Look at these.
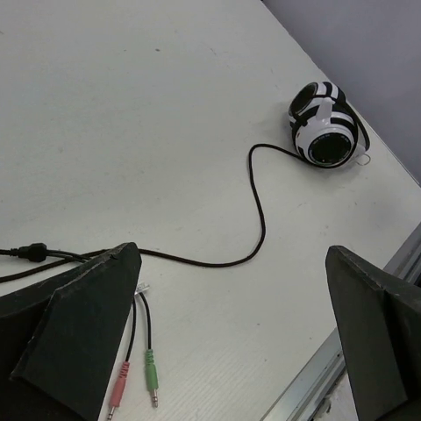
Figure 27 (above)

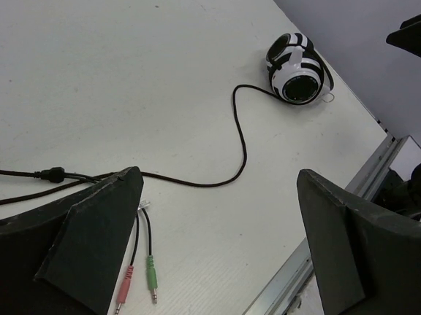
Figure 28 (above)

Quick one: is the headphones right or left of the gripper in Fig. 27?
right
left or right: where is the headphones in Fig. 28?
right
